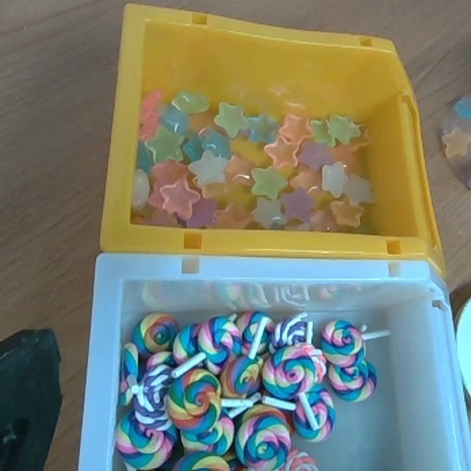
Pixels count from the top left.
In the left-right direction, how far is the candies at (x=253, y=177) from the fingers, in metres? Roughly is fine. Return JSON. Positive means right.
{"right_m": -0.03}
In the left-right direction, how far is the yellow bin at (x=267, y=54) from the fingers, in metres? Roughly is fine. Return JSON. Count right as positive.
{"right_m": -0.02}
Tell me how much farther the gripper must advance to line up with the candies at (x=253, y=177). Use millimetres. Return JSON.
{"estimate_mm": 206}
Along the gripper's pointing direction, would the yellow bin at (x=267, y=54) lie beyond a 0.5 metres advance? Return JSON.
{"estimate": false}
